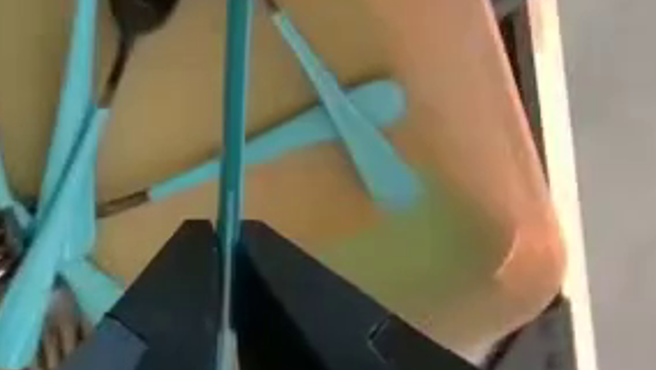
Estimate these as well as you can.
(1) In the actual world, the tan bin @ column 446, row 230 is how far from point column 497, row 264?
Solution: ~2.2 centimetres
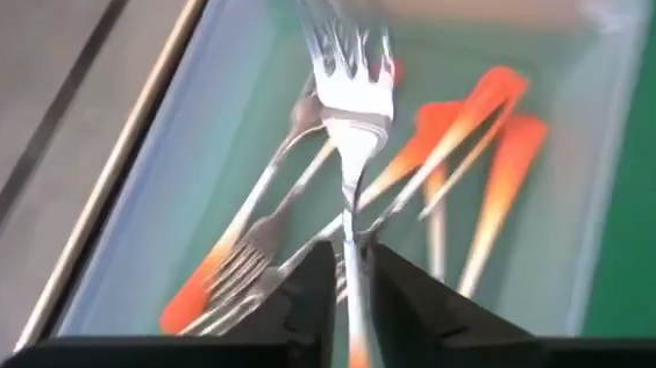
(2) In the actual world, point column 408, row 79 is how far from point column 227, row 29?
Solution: ~11.8 centimetres
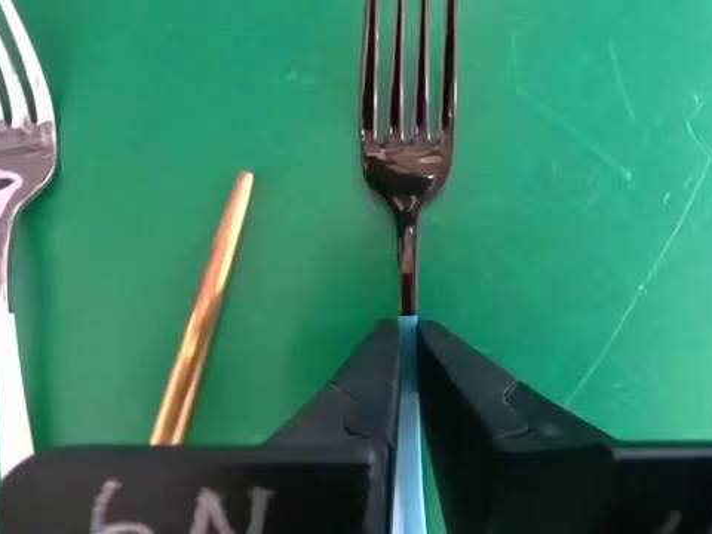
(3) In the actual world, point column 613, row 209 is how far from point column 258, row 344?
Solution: ~8.2 centimetres
